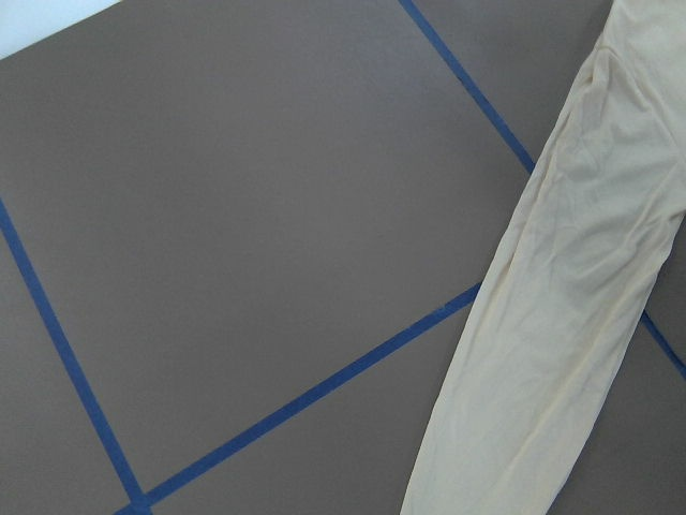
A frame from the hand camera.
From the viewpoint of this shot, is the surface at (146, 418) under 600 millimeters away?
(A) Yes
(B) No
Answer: (A)
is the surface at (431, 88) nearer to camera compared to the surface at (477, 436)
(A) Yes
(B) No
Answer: (B)
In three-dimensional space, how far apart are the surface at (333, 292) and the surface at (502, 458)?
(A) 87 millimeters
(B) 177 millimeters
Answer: (B)
